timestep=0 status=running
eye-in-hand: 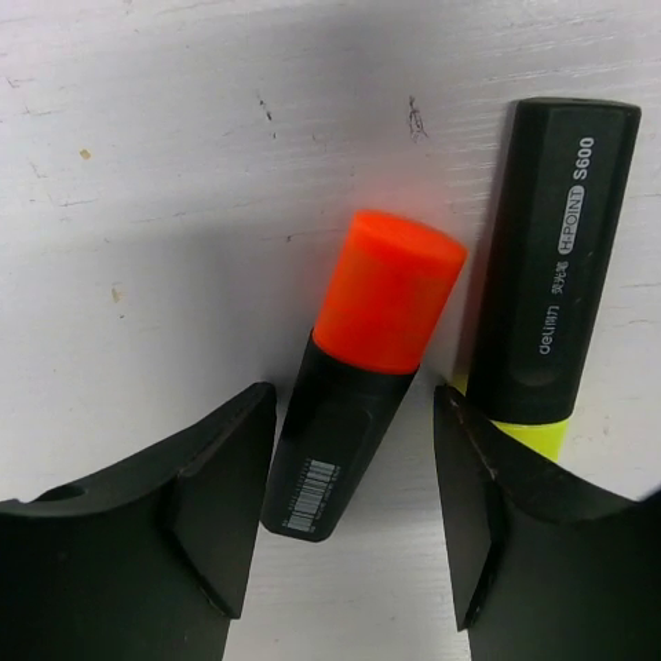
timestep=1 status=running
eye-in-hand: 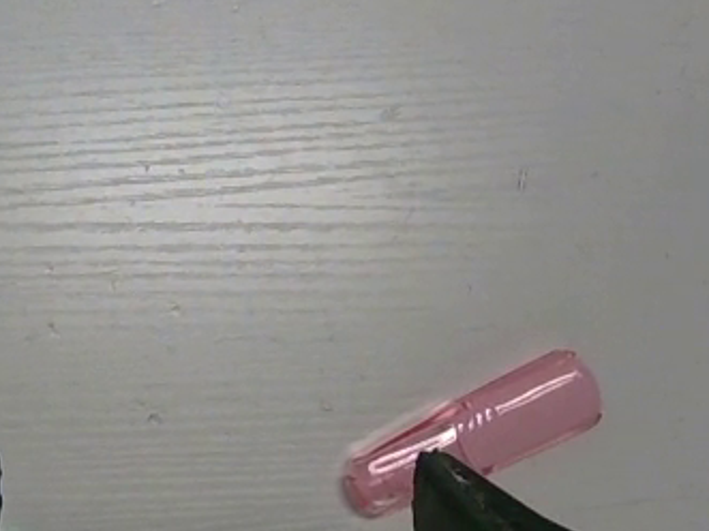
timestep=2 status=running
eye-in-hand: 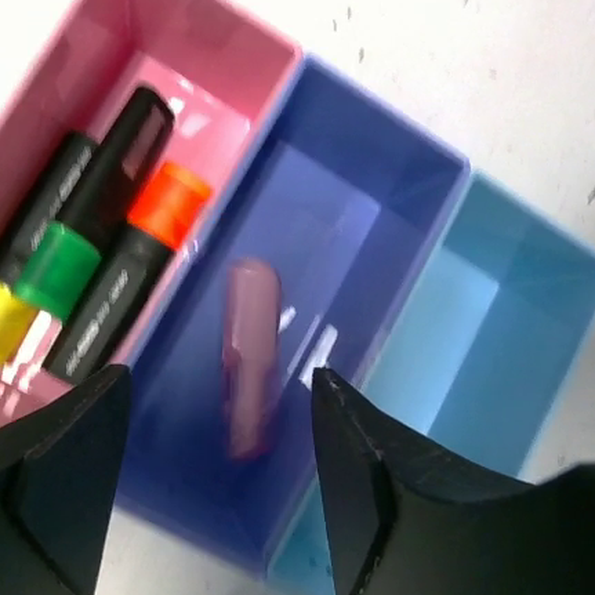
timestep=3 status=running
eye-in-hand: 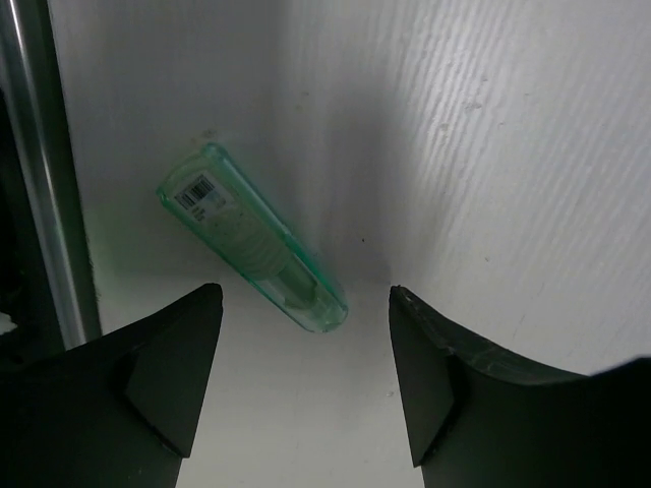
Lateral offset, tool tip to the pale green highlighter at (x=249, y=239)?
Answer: Taken left-right from the claw, the pale green highlighter at (x=249, y=239) is located 1.8 cm left.
